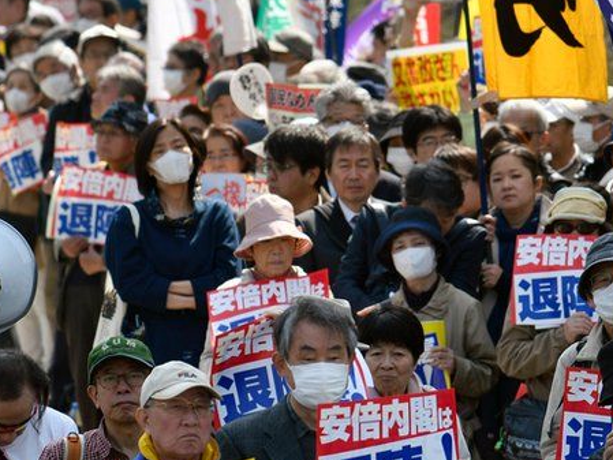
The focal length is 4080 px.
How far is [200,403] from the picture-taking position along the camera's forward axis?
1079cm

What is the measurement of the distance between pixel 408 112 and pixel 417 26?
21.2 ft

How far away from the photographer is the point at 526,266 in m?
15.4

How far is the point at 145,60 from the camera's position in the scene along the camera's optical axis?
29.9 m

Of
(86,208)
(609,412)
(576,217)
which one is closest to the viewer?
(609,412)

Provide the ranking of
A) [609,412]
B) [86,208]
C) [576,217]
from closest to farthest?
[609,412] < [576,217] < [86,208]

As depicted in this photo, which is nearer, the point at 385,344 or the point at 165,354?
the point at 385,344

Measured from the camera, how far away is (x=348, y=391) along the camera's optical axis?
12.5 m

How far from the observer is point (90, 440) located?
38.5 feet

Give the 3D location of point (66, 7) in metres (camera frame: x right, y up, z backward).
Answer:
(-2.23, 2.07, -37.97)

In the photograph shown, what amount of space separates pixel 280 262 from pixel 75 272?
521cm

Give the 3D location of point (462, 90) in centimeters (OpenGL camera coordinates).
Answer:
(85, 76, -2218)

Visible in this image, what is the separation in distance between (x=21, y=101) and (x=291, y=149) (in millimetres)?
7204

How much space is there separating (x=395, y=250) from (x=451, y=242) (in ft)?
2.74

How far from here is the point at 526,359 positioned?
594 inches

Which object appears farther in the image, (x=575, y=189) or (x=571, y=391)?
(x=575, y=189)

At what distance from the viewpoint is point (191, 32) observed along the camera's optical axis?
83.4ft

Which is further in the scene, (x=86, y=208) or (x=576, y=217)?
(x=86, y=208)

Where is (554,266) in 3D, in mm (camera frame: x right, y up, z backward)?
(935, -139, -15342)

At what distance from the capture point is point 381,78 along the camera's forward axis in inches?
1010

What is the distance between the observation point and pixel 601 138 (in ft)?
71.6

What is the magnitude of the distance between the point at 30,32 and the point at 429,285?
567 inches

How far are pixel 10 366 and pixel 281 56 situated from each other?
13040 millimetres
